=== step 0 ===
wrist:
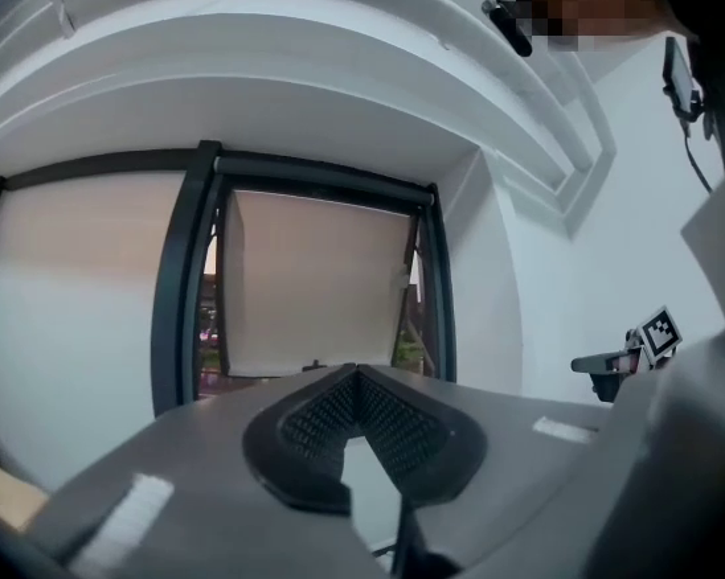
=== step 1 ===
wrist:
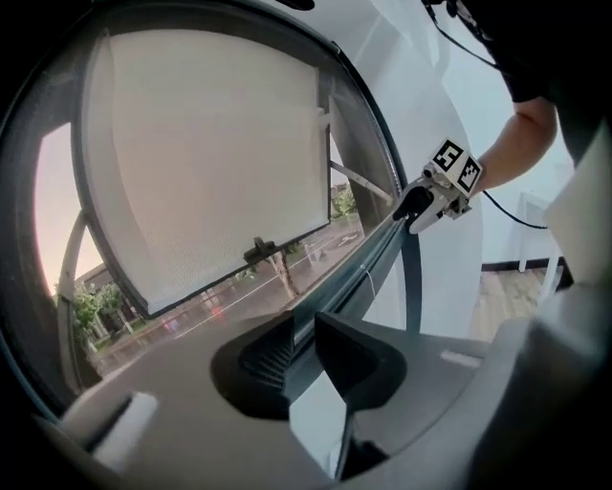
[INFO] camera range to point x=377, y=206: 23 inches
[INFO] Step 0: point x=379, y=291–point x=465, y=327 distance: 16 inches
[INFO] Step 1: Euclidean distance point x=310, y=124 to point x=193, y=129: 17 inches
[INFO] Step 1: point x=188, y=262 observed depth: 13 inches
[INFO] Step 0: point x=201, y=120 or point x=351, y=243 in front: Point x=201, y=120
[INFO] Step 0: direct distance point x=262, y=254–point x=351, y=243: 14 inches
